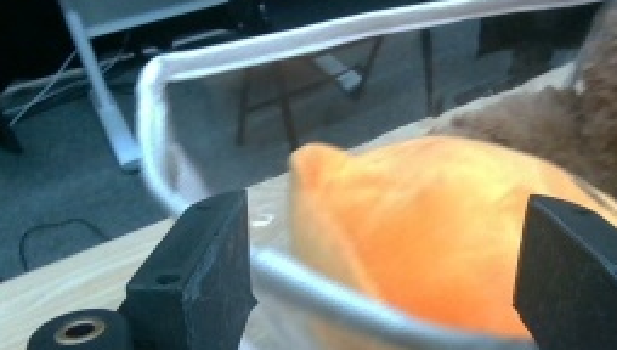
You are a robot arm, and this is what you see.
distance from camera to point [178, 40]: 2.13 meters
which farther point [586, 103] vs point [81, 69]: point [81, 69]
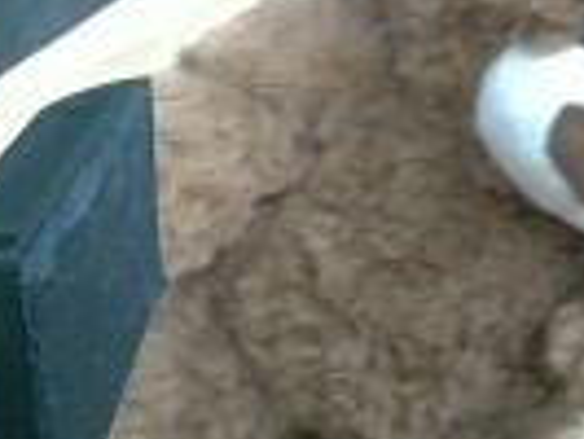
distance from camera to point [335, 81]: 0.26 meters
